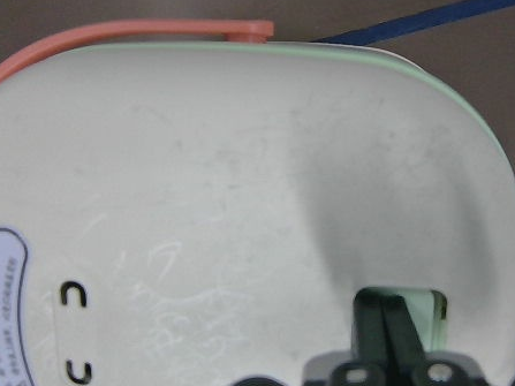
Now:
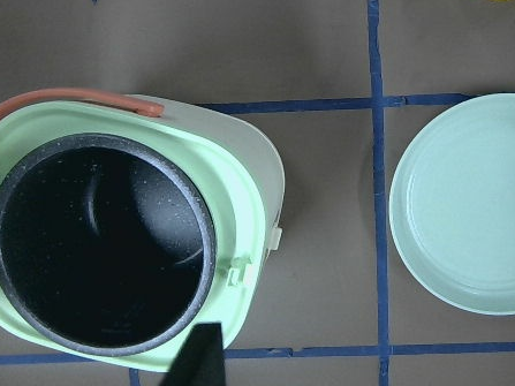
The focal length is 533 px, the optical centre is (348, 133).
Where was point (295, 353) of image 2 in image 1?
hidden
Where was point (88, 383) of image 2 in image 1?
out of view
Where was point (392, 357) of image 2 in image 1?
out of view
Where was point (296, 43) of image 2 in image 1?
out of view
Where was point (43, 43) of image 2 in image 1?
[58, 6]
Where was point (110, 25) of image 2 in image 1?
out of view
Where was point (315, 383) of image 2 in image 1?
out of view
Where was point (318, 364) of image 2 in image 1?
out of view
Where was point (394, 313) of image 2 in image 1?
out of view
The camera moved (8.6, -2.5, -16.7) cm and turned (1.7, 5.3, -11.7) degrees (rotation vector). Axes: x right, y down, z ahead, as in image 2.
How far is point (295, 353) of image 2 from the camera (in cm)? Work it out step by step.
In image 1: hidden, so can't triangulate
Depth ~ 52.0 cm
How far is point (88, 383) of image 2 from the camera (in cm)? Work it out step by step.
In image 1: out of view, so can't triangulate
Depth ~ 52.5 cm
